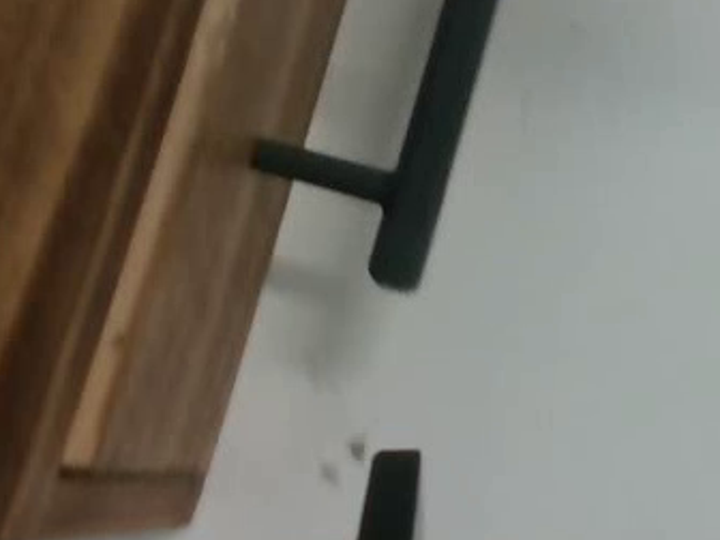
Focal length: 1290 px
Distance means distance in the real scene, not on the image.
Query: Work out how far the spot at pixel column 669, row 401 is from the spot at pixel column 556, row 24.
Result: 13.2 centimeters.
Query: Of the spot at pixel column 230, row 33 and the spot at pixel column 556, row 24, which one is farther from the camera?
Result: The spot at pixel column 556, row 24.
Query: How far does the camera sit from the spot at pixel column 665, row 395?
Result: 40.8 centimeters.
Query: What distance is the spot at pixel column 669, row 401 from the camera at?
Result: 40.7 centimeters.
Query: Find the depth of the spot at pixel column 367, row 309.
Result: 42.5 centimeters.
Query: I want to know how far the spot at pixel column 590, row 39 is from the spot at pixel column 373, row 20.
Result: 7.4 centimeters.
